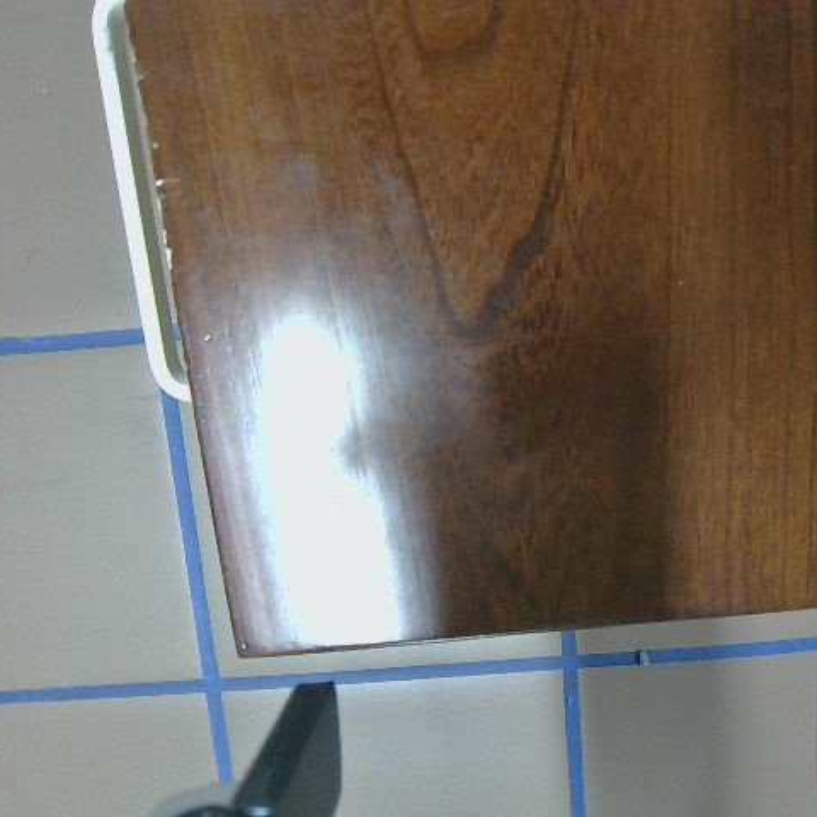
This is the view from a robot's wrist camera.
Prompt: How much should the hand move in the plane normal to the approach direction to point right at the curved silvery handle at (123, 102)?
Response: 16.9 cm to the left, then 16.2 cm up.

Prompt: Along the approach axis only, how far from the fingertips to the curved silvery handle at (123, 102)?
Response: 17.3 cm.

